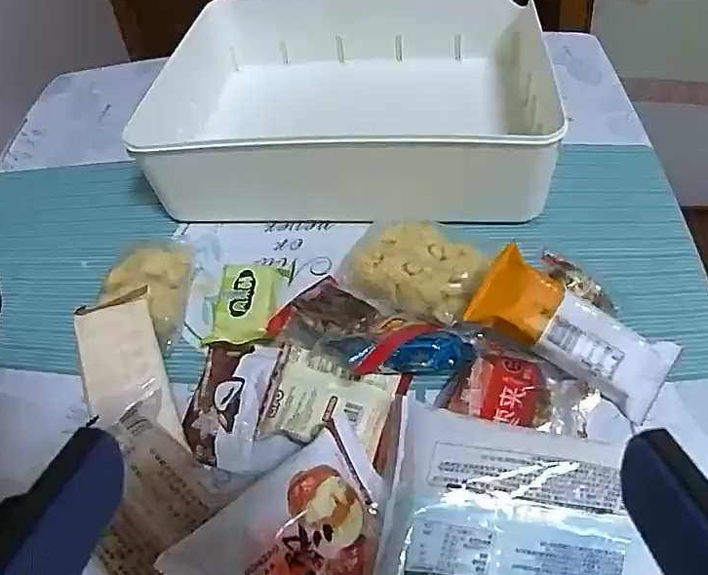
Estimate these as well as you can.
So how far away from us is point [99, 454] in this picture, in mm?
99 millimetres
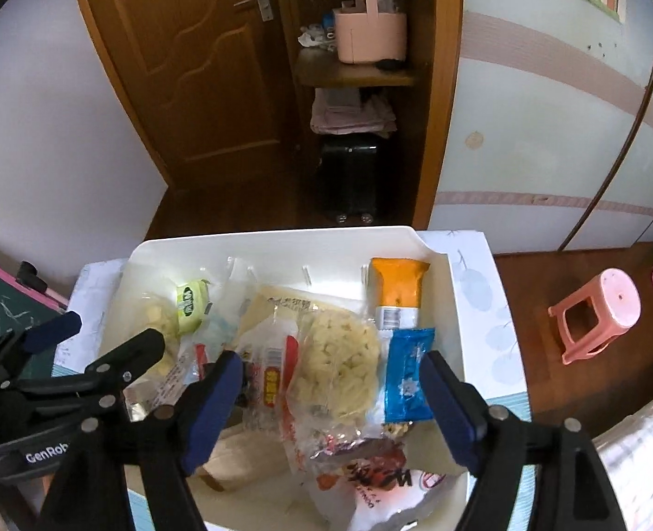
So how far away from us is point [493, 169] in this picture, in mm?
690 millimetres
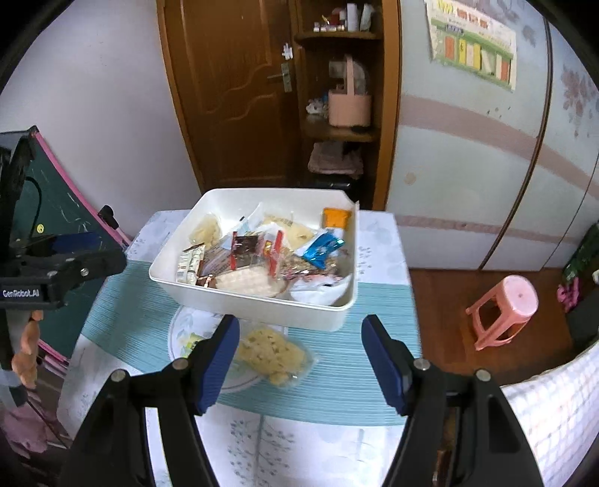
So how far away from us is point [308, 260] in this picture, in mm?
346 millimetres
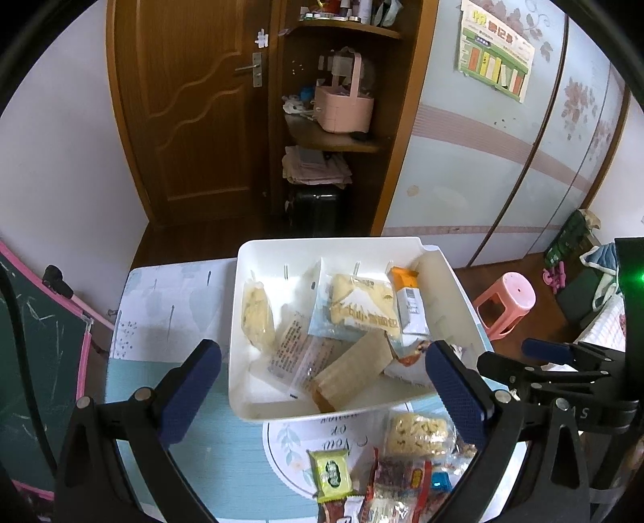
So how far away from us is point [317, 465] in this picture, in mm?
230 millimetres
